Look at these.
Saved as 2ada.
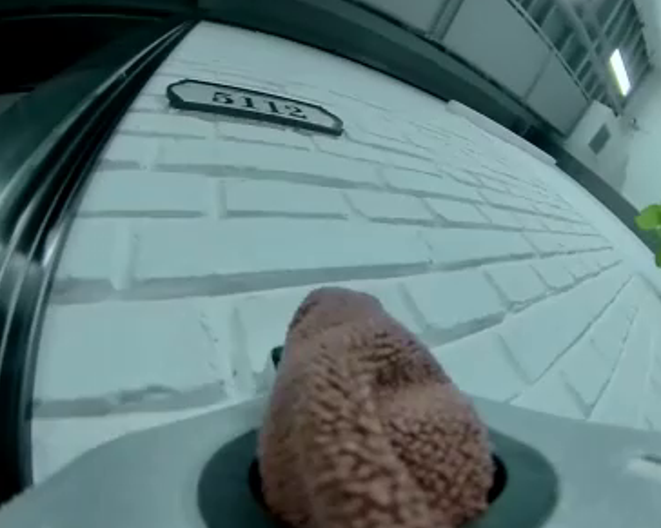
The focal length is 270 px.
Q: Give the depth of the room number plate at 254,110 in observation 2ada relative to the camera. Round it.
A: About 35 centimeters.
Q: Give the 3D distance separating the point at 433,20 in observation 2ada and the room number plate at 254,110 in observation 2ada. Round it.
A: About 168 centimeters.
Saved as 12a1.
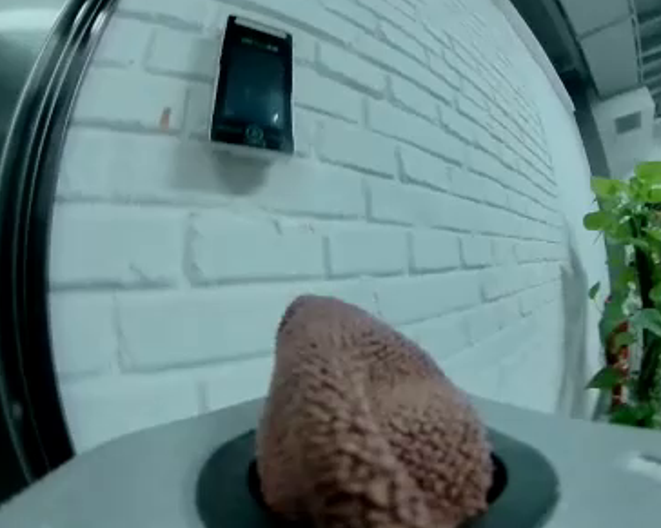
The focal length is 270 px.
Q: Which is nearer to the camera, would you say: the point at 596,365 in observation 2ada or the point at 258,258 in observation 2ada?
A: The point at 258,258 in observation 2ada.
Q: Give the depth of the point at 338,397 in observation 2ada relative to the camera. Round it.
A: About 6 centimeters.
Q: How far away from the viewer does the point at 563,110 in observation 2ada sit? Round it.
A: About 205 centimeters.
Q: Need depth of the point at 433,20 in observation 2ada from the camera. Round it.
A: About 123 centimeters.
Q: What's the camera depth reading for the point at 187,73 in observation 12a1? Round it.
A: About 21 centimeters.
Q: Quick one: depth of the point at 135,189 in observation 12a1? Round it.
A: About 18 centimeters.
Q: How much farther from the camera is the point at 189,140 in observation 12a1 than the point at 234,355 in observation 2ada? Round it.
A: 7 centimeters.
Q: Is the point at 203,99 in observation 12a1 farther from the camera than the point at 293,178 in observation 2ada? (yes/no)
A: No.
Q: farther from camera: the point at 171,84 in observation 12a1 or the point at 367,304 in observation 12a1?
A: The point at 367,304 in observation 12a1.
